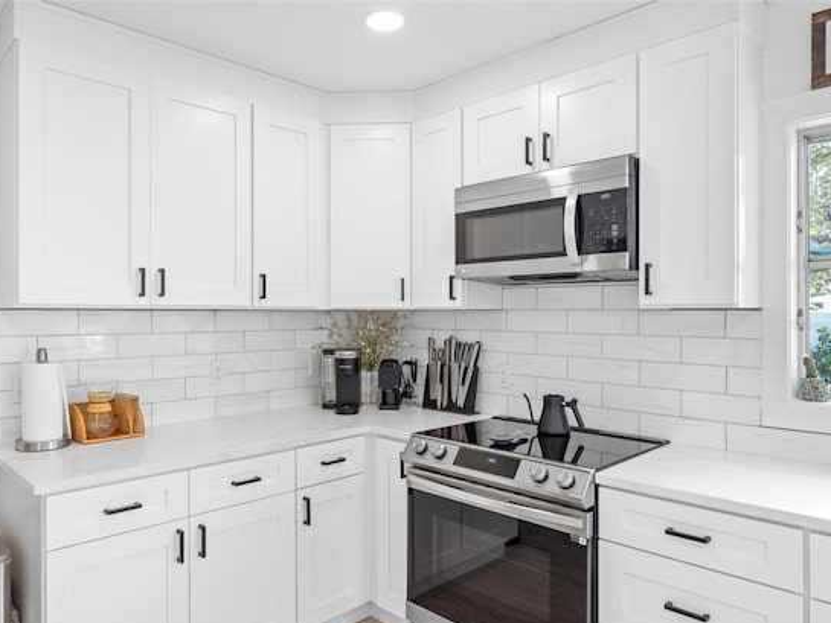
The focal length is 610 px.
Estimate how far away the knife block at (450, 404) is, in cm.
302.5
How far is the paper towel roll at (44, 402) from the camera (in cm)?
224.4
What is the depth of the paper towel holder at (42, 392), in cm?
227.3
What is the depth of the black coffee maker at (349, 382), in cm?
305.1
